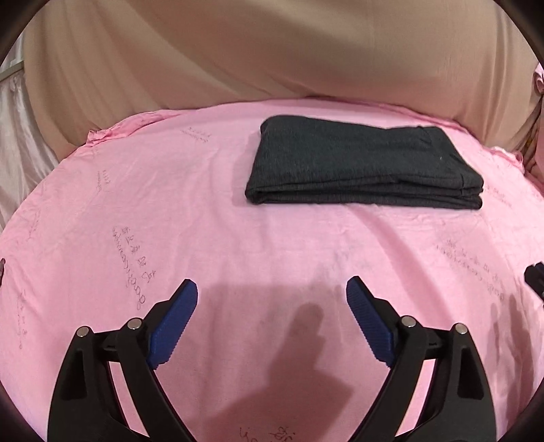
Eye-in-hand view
- How far is the draped beige cloth at column 272, row 51 from where the picture was taken?
- Close to 10.3 in.
- Let me know the depth of point column 186, row 201.
- The depth is 8.1 in.
- Which is closest to the camera between point column 315, row 253 and point column 266, row 360?
- That's point column 266, row 360.
- The pink sheet at column 238, row 245 and point column 119, row 76: which of them is farther from the lens?
- Point column 119, row 76, by depth.
- Work out how far point column 305, row 217 is from the camera's viewpoint.
- I'd say 7.1 in.
- Which sits further from the lens, point column 120, row 229 or point column 291, row 250?
- I'd go with point column 120, row 229.
- What is the Euclidean distance between the pink sheet at column 238, row 245 and the draped beige cloth at column 272, row 51?
- That's roughly 12.3 in.
- how far is point column 186, row 201 from point column 291, row 250 in real life
- I get 4.8 in.
